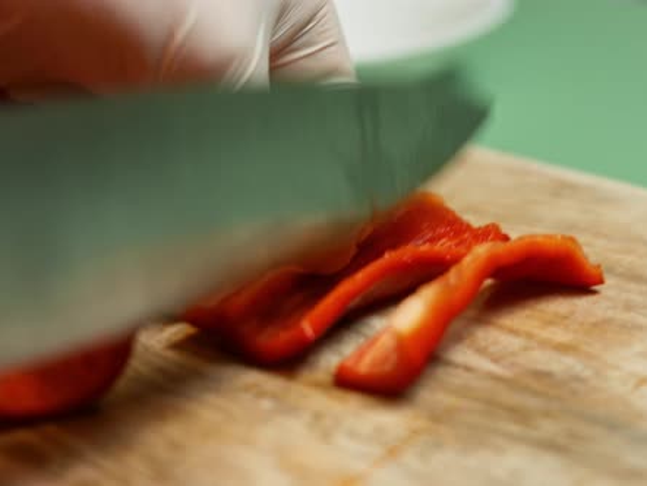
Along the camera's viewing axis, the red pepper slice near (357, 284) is 0.326 m out.
